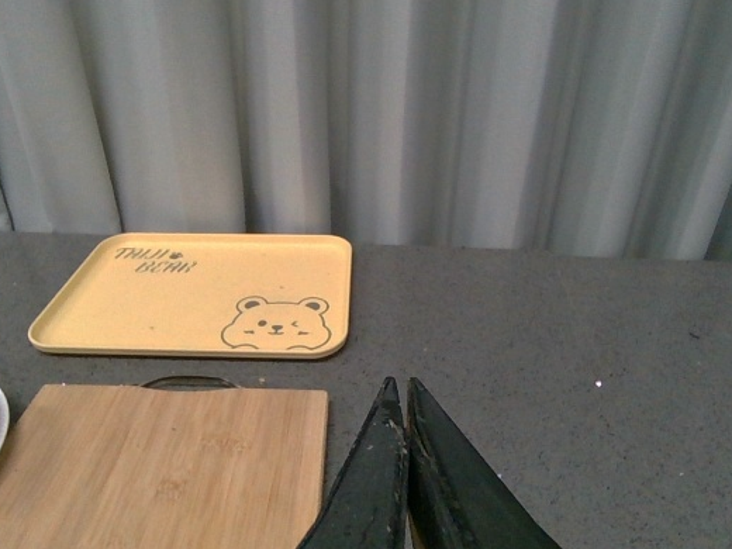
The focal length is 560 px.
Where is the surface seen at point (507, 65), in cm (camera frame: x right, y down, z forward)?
(15.3, -22.6, 60.8)

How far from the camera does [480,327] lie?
0.566m

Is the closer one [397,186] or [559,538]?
[559,538]

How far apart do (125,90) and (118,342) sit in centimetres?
29.6

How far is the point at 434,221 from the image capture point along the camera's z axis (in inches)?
28.77

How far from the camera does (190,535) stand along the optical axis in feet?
1.143

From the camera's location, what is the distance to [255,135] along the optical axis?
2.153 ft

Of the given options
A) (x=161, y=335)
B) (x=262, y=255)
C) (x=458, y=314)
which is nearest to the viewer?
(x=161, y=335)

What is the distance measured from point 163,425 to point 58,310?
23.8 cm

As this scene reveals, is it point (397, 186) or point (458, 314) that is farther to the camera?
point (397, 186)

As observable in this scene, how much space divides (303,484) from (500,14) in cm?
50.1

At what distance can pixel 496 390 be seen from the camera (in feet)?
1.596

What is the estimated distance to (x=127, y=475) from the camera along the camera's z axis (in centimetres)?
38.7

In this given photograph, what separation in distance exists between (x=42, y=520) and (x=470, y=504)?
1.266 ft

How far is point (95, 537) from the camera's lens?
34.7 cm

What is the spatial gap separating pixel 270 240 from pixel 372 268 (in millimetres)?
136

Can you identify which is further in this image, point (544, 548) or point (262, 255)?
point (262, 255)

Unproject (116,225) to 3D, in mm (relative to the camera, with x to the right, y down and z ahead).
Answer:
(-332, -65, 728)

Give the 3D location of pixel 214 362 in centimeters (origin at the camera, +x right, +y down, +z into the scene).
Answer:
(-14.0, 8.1, 51.3)

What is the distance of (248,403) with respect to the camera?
443 millimetres

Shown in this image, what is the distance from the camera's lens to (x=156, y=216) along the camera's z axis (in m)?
0.710

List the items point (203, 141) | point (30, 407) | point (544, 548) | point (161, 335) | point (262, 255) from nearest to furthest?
point (544, 548), point (30, 407), point (161, 335), point (203, 141), point (262, 255)

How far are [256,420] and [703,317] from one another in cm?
46.5
